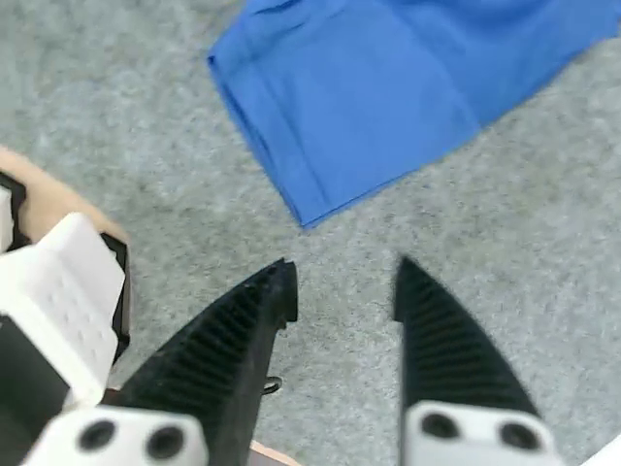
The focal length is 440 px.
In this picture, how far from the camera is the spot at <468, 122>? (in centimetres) Maybe 24.4 cm.
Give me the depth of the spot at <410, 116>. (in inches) That's 9.3 in.
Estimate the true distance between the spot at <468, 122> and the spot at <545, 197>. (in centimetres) About 7.8 cm.
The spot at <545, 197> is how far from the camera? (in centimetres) It's about 27.5 cm away.
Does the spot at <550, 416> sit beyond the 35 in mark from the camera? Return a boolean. False
